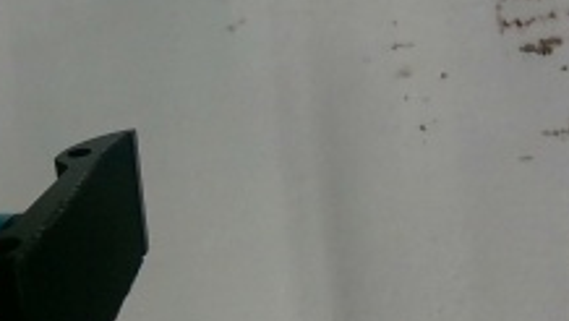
depth diff the smudged white sheet near (340, 9) - pixel (45, 277) (cm): 14.8
line length pixel (45, 277) to the smudged white sheet near (340, 9) (cm): 17.3
pixel (186, 11) observed depth (cm): 22.4
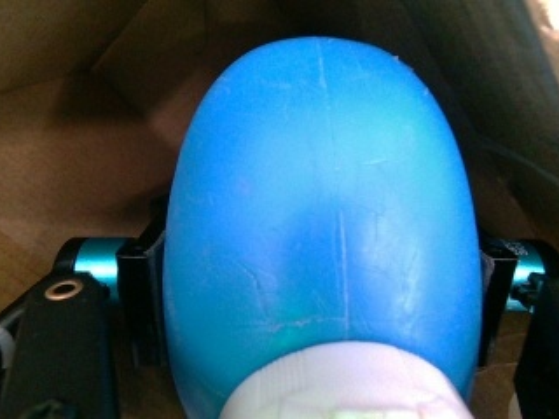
line length pixel (220, 390) to the blue bottle near (318, 217) (cm): 3.6
pixel (144, 297) observed depth (cm): 7.9
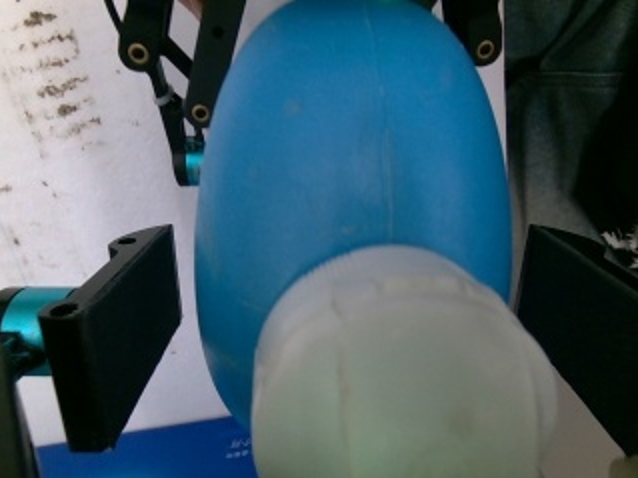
line length the bottle near (357, 159) to the white cap near (401, 385) (cm): 3.8
pixel (569, 229) observed depth (cm): 40.2
